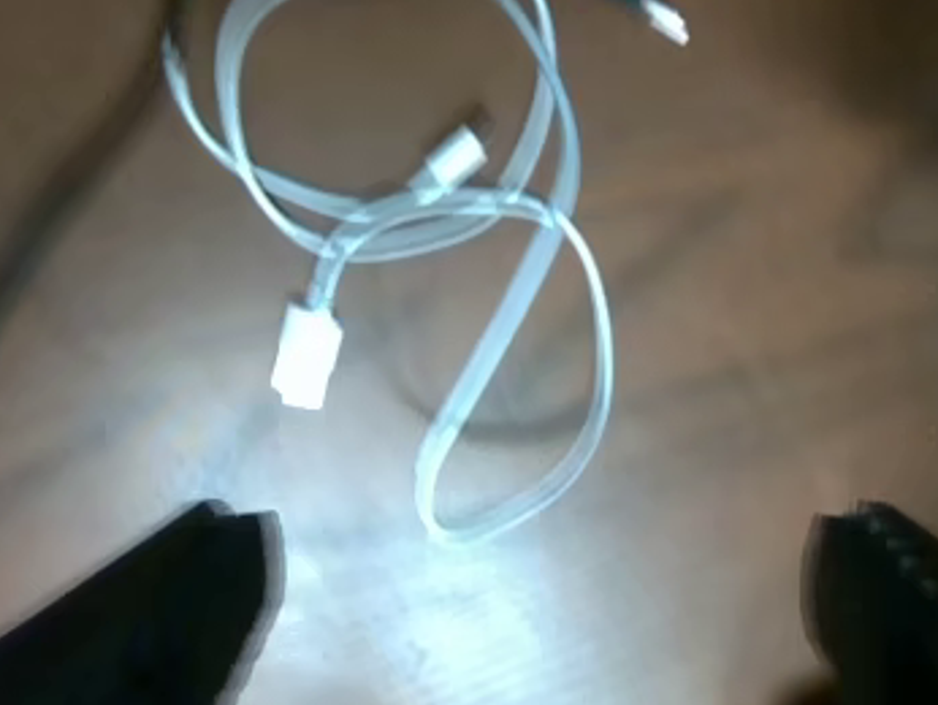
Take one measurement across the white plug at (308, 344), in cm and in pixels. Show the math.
Physical size ~ 3.1 cm
Opposite edges: (295, 405), (317, 307)
Size in the image = sqrt((317 - 295)**2 + (405 - 307)**2) = 100 px
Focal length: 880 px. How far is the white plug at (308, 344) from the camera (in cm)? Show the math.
Depth = focal length * physical size / size in the image = 880 * 3.1 / 100 = 27.3 cm
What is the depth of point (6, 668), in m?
0.061
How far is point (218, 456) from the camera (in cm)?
26.1
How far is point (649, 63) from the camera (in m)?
0.279
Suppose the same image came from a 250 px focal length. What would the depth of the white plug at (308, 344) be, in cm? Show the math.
Depth = focal length * physical size / size in the image = 250 * 3.1 / 100 = 7.8 cm
